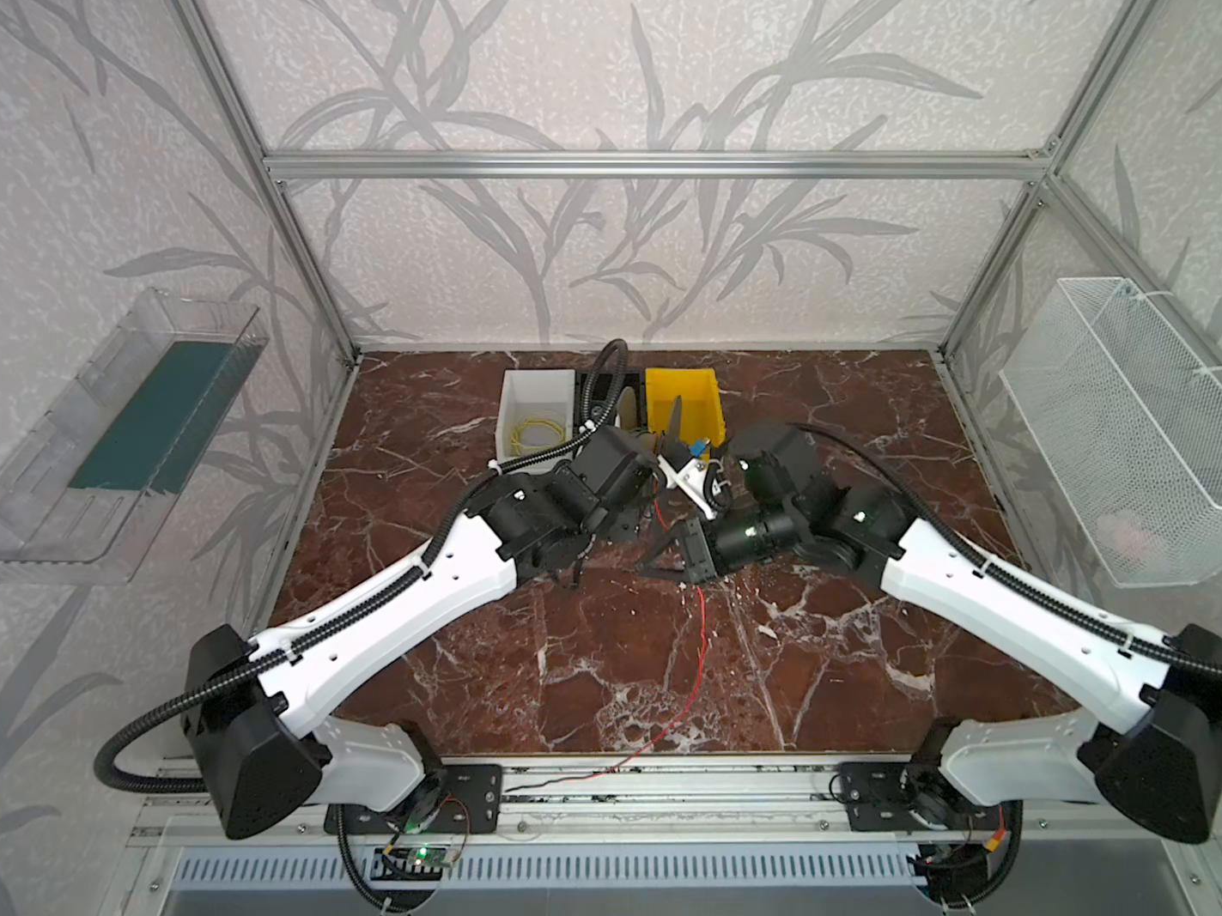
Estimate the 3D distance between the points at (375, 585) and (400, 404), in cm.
74.6
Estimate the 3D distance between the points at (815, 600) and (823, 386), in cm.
42.6
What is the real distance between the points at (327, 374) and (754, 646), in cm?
91.7
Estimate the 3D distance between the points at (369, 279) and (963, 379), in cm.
115.6
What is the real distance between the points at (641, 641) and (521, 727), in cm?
19.1
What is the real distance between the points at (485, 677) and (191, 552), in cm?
42.4
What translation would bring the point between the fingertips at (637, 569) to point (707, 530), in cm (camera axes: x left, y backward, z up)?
-6.7, 5.8, 5.3
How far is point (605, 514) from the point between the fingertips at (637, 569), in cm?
14.1
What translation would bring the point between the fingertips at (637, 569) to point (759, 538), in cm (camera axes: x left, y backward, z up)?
-11.5, 7.4, 4.9
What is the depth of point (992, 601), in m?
0.473
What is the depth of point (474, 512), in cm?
50.6
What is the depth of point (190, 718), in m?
0.437
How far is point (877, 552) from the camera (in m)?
0.508
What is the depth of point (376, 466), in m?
1.072
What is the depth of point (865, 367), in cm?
121.5
